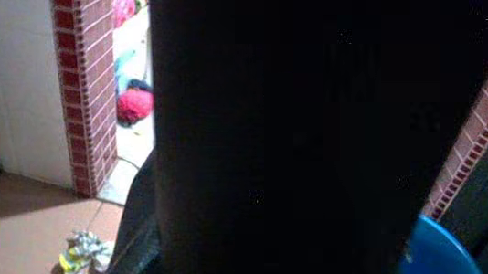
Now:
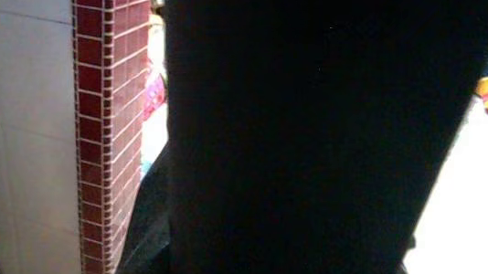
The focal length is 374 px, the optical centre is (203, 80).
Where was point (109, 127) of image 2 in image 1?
[79, 17]
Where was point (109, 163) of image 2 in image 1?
[81, 50]
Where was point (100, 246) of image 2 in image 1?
[81, 127]
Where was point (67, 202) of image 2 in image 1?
[50, 90]
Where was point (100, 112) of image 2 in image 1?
[70, 4]
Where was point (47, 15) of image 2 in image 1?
out of view
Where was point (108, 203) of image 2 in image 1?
[84, 87]
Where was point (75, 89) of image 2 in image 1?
out of view
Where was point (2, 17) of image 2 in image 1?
out of view
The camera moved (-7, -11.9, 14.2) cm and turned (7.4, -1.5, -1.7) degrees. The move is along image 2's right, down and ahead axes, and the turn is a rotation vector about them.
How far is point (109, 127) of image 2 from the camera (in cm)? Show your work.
Match in image 1: (79, 17)
Lens distortion: small
With the camera's turn undone = (79, 17) rotated by (-7.4, 1.5, 1.7) degrees = (93, 63)
Parallax in y = 63 - 127 = -64 px
Pixels from centre = 63 - 80 = -17 px
Depth = (focal length * move down - pixels from centre * move ahead) / parallax = (374 * (-11.9) - (-17) * 14.2) / (-64) = (-4450.6 - (-241.4)) / (-64) = -4209.2 / (-64) = 65.8 cm
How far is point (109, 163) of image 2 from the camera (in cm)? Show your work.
Match in image 1: (81, 50)
Lens distortion: small
With the camera's turn undone = (81, 50) rotated by (-7.4, 1.5, 1.7) degrees = (92, 95)
Parallax in y = 95 - 163 = -68 px
Pixels from centre = 95 - 80 = 15 px
Depth = (focal length * move down - pixels from centre * move ahead) / parallax = (374 * (-11.9) - 15 * 14.2) / (-68) = (-4450.6 - 213) / (-68) = -4663.6 / (-68) = 68.6 cm
